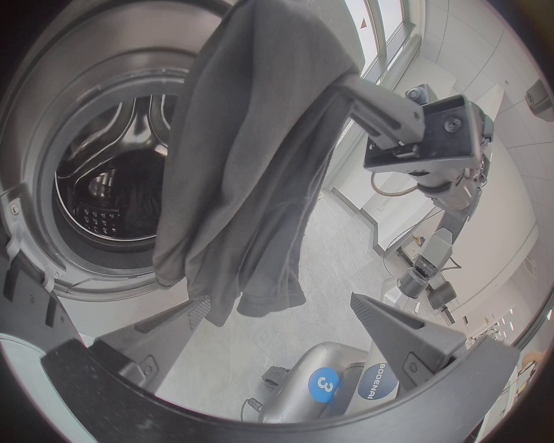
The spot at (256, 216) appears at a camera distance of 10.4cm.
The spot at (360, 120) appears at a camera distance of 8.7cm.
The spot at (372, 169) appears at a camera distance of 13.5cm.
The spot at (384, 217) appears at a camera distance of 205.8cm.
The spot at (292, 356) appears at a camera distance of 49.0cm.
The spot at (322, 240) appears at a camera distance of 121.5cm.
